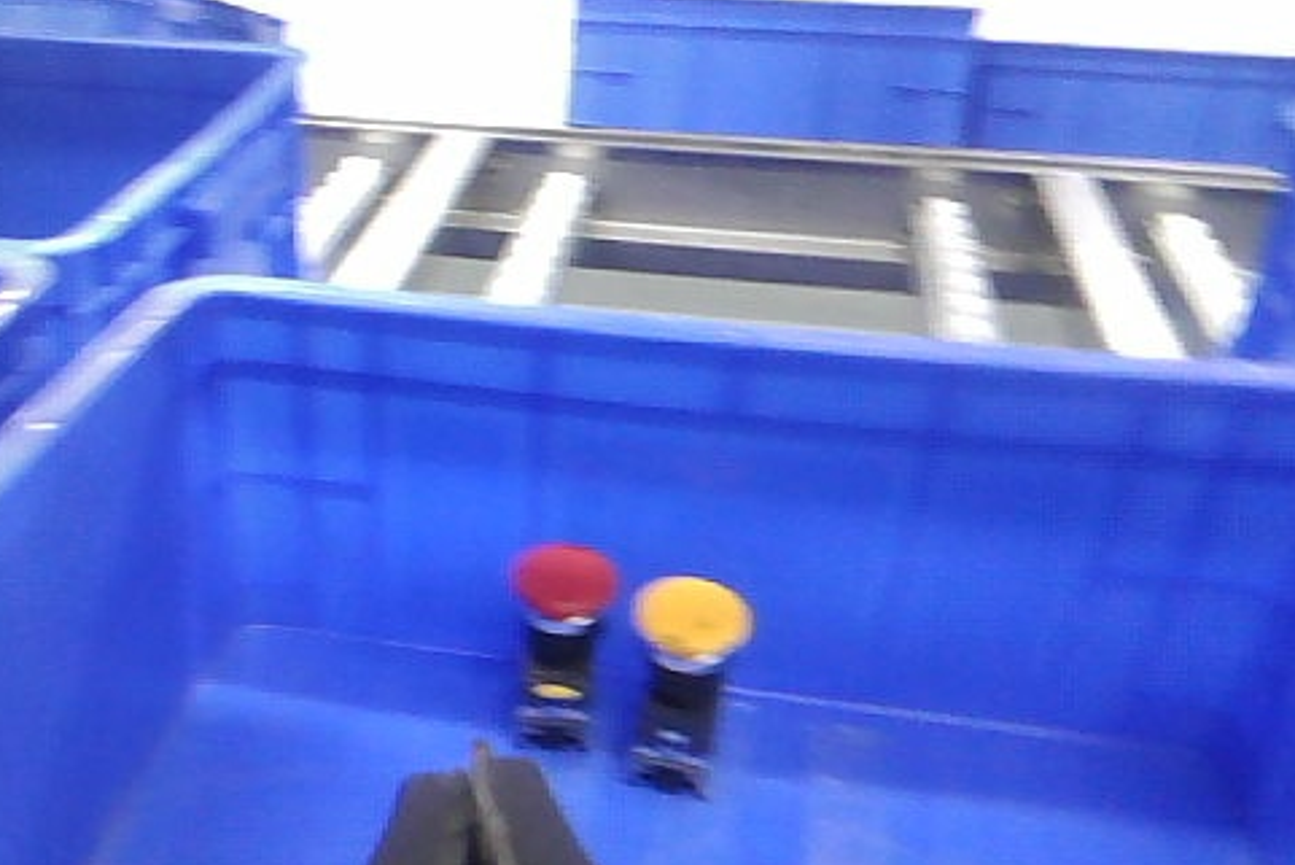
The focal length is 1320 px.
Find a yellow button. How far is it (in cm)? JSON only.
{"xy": [690, 615], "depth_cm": 44.0}
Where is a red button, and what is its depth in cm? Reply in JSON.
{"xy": [566, 580], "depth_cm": 45.4}
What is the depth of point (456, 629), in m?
0.524
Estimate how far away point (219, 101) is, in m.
0.720
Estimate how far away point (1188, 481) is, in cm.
42.6
